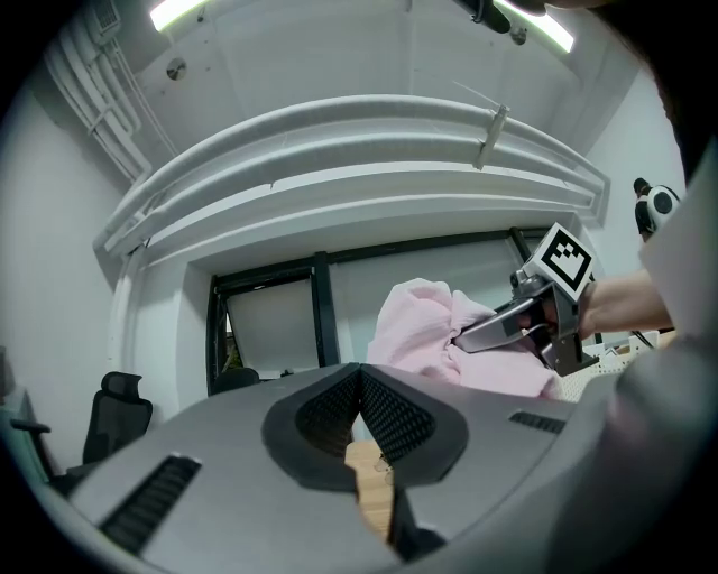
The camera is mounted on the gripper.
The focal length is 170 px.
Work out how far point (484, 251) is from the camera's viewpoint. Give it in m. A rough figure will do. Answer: 1.19 meters.
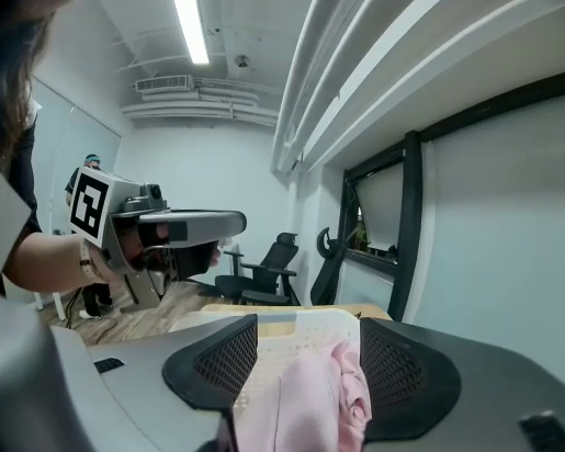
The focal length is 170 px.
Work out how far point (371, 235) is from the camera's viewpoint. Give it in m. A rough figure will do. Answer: 1.66 meters.
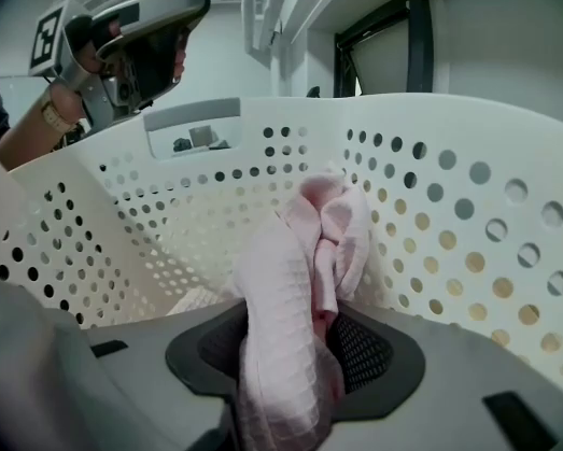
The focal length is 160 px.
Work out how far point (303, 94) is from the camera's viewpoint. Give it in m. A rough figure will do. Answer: 1.28 meters.
